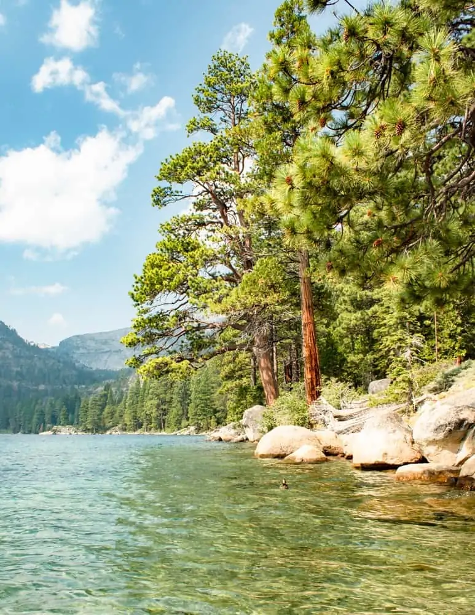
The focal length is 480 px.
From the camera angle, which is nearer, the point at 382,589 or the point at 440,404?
the point at 382,589

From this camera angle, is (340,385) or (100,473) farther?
(340,385)

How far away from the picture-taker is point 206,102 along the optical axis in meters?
22.8

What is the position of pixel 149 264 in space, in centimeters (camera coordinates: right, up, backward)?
(-375, 182, -2047)

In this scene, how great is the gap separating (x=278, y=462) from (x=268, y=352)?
8.96 meters

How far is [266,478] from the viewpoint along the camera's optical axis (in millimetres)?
10141

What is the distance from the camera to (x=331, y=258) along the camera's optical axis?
779cm

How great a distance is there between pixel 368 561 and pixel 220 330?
16078 millimetres

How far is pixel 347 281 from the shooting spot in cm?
864

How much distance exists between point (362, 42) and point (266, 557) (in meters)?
6.56

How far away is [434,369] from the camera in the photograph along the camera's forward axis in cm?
1925

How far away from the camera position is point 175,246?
20781mm

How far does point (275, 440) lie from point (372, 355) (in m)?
22.9

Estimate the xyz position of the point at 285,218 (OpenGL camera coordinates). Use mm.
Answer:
(707, 1310, -7074)

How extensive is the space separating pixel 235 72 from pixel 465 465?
66.8 ft

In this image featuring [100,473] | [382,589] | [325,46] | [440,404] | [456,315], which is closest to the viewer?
[382,589]

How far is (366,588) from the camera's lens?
3.91 m

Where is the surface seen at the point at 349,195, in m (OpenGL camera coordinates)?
(1.57, 1.57, -6.74)

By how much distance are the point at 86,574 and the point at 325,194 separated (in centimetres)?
525

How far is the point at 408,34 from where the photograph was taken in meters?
6.38

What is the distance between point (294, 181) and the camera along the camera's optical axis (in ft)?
21.8

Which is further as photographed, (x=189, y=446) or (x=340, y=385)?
(x=189, y=446)

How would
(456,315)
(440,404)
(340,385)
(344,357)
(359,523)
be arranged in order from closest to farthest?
(359,523) → (440,404) → (340,385) → (456,315) → (344,357)
